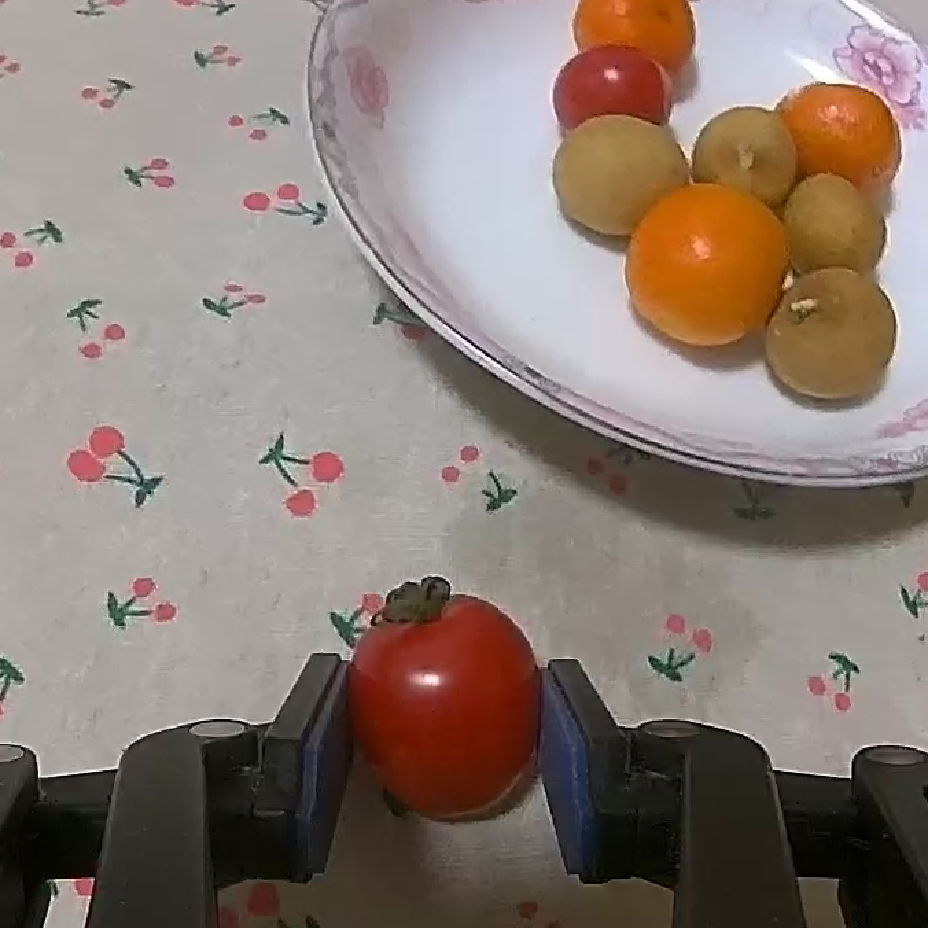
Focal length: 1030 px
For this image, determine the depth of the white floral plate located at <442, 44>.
24.5 centimetres.

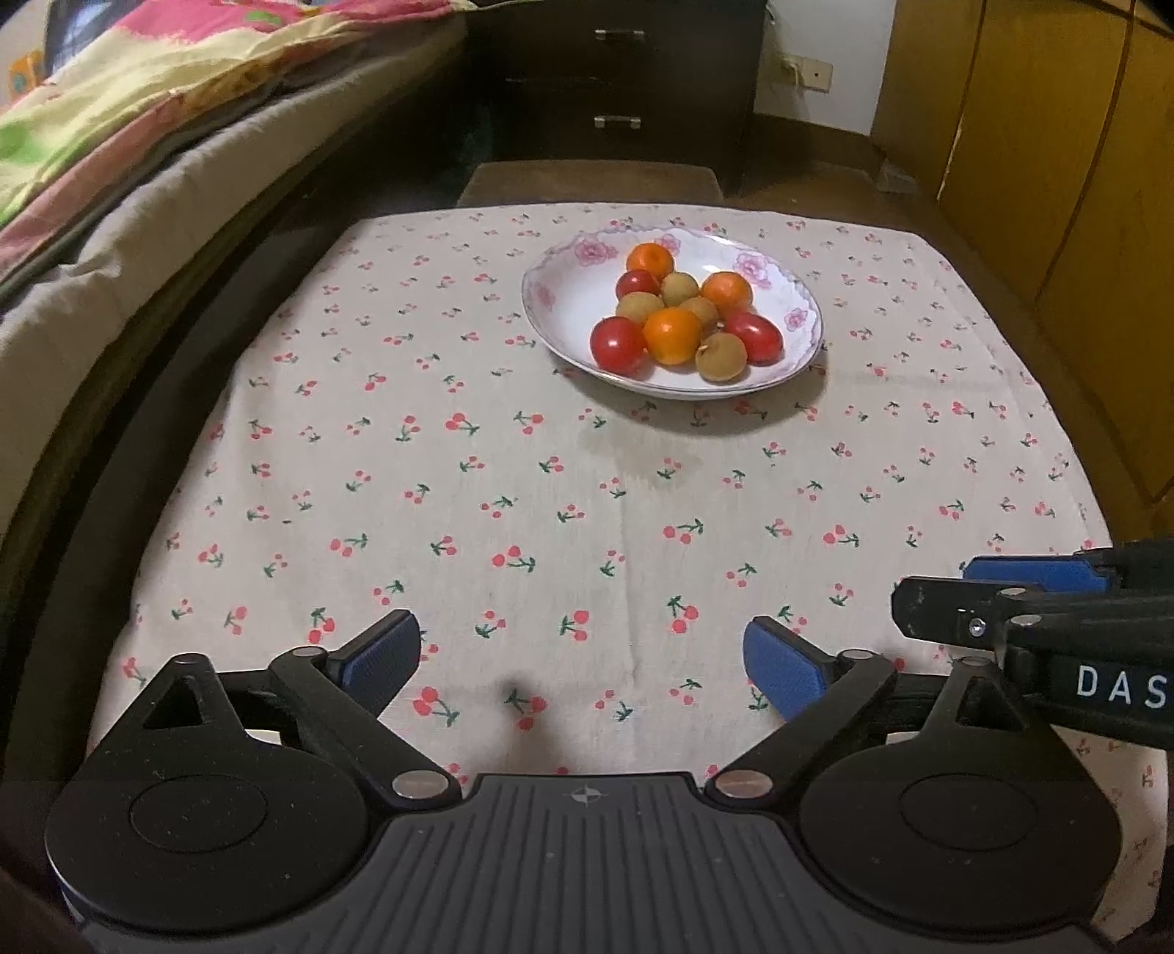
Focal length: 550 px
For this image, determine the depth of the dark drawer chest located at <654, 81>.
85.1 centimetres.

